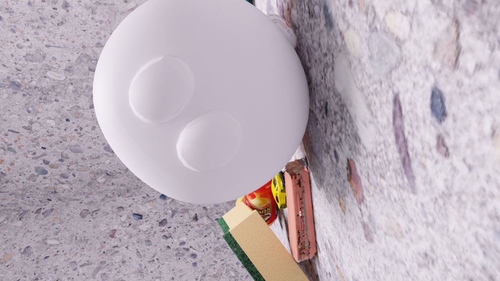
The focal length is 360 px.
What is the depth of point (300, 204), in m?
0.56
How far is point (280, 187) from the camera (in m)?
0.74
